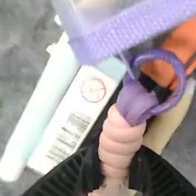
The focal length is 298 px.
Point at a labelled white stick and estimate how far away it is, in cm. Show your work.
Location: (80, 122)
Endpoints: (59, 104), (93, 126)
Apparent span = √((93 − 59)² + (126 − 104)²) = 40 px
Physical span ≈ 1.6 cm
Depth = focal length × physical span ÷ apparent span = 298 × 1.6 ÷ 40 = 11.9 cm
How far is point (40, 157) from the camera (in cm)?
13.0
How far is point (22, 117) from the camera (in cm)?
13.4
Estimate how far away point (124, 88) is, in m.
0.119
